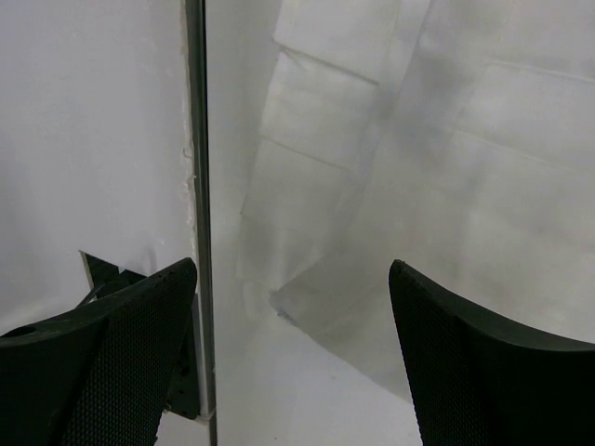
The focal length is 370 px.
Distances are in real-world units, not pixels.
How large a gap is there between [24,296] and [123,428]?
43.8 cm

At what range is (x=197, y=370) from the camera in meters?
0.38

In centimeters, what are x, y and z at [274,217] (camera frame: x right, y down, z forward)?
(-2.1, -0.2, 24.5)

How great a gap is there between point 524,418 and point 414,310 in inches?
2.08

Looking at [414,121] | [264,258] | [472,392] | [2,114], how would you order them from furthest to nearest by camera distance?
[2,114]
[264,258]
[414,121]
[472,392]

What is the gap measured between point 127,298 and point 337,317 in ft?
0.65

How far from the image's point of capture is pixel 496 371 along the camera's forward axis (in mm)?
65

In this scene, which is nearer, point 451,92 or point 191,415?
point 451,92

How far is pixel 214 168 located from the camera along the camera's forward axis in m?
0.26

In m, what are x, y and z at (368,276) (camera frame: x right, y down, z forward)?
(0.043, 0.039, 0.253)

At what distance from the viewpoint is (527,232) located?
0.21 meters

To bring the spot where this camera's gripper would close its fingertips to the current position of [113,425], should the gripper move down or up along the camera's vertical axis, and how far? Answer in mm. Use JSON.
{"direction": "down", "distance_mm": 30}

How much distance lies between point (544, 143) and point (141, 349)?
20.2 cm

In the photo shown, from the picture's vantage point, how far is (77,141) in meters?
0.28

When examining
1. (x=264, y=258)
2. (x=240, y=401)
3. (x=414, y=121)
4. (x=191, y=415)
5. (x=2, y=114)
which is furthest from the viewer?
(x=191, y=415)

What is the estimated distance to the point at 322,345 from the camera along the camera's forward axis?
0.30m

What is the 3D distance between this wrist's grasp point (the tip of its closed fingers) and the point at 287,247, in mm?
107

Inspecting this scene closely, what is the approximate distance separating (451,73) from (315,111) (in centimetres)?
7.3

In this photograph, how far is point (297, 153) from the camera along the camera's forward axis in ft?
0.73

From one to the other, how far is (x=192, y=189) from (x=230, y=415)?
28.1 centimetres

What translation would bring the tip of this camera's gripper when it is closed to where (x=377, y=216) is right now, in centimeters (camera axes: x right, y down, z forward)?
(5.2, -2.1, 8.3)

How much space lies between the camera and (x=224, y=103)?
23.1cm

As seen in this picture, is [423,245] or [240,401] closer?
[423,245]

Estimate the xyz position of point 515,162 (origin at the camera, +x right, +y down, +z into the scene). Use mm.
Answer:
(112, -31, 193)

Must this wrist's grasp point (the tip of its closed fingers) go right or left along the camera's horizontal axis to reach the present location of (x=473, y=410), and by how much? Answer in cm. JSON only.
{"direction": "right", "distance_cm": 4.0}

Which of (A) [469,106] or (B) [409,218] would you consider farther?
(B) [409,218]

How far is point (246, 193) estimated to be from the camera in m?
0.24
